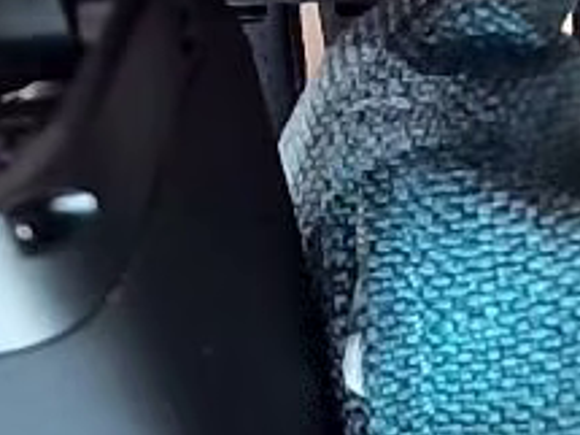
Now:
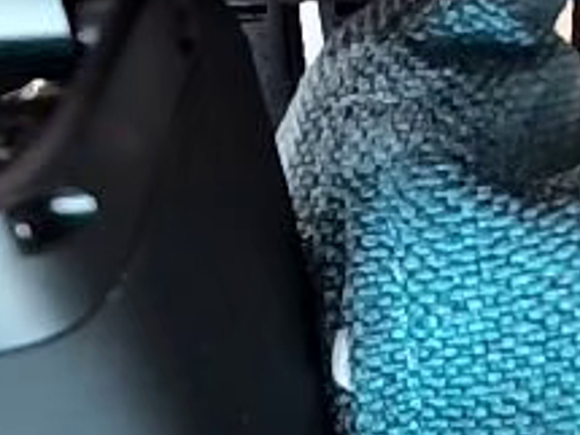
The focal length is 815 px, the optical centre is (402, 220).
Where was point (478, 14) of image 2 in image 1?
moved
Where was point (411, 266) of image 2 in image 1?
moved
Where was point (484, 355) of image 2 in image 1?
moved
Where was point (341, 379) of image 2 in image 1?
moved
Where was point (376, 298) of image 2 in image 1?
moved
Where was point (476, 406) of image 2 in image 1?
moved
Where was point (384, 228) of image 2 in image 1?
moved
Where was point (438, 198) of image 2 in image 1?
moved
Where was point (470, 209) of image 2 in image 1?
moved
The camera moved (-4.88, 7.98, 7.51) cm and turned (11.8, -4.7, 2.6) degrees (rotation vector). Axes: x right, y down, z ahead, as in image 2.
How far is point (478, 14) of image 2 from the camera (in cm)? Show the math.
Same point in image 1: it moved, so can't triangulate
Estimated depth: about 6.9 cm
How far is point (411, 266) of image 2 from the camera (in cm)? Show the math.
Same point in image 1: it moved, so can't triangulate
Estimated depth: about 6.6 cm
